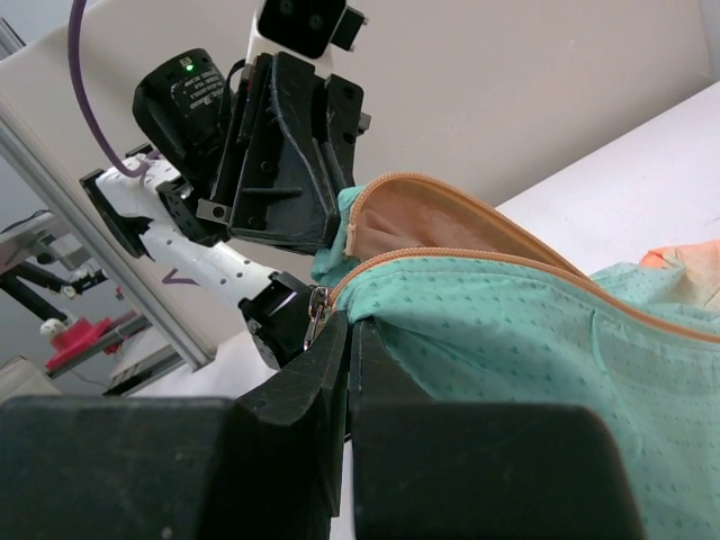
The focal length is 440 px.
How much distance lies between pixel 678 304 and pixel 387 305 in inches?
13.01

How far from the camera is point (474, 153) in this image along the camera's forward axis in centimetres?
75.2

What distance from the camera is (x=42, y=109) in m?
0.616

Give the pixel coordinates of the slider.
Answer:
(318, 311)

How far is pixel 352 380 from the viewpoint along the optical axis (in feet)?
0.296

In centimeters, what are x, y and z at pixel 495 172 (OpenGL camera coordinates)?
(21.9, 16.4, -76.8)

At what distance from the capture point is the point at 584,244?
53.0 centimetres

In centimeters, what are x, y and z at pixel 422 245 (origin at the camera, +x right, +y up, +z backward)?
(2.2, 0.9, -18.4)

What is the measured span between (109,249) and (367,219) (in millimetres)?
644

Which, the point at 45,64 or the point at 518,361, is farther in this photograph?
the point at 45,64

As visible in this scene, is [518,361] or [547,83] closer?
[518,361]

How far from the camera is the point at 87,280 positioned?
48.01 inches

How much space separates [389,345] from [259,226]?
0.401 feet

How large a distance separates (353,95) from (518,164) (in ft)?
1.930

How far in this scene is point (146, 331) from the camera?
1.157m

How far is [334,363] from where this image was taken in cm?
9.9

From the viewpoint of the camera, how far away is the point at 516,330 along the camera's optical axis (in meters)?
0.141

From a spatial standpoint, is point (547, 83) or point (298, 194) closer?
point (298, 194)
